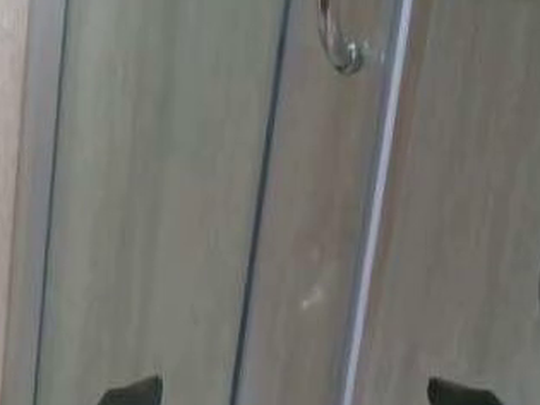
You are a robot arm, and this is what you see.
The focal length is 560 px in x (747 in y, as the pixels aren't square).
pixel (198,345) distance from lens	0.476 m.
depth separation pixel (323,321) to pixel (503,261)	0.621 m.
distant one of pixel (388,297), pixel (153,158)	Pixel (388,297).
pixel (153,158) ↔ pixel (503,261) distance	0.729 m.
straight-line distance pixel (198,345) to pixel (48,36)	0.352 m.
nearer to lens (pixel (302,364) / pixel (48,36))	Pixel (302,364).
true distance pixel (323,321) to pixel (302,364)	0.030 m.
